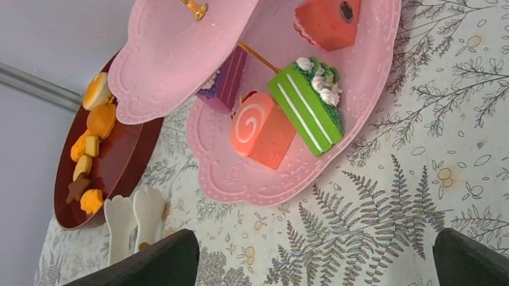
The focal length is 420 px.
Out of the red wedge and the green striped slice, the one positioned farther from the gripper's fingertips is the red wedge.
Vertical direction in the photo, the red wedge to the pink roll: down.
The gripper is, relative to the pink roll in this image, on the right.
